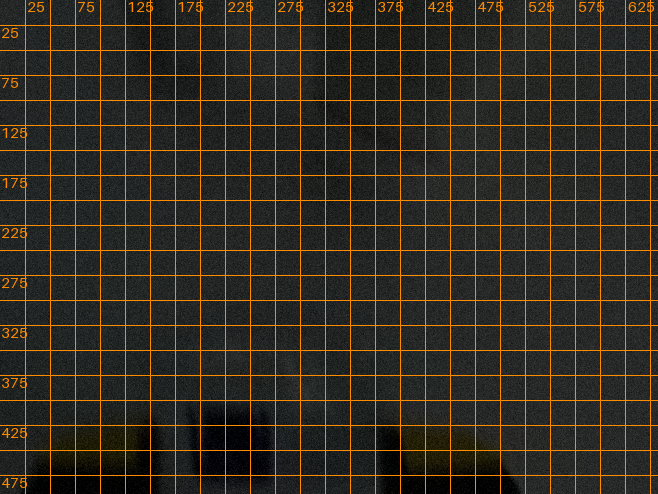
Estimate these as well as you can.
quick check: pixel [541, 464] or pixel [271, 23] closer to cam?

pixel [541, 464]

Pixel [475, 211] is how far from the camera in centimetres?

15.2

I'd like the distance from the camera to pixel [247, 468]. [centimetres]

12.0

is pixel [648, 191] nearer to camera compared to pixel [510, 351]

No.

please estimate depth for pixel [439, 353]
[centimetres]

13.7

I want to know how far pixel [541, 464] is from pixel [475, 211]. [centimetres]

8.8

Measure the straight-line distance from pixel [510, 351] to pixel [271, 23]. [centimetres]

14.4

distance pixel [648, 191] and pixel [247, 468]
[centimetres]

18.6

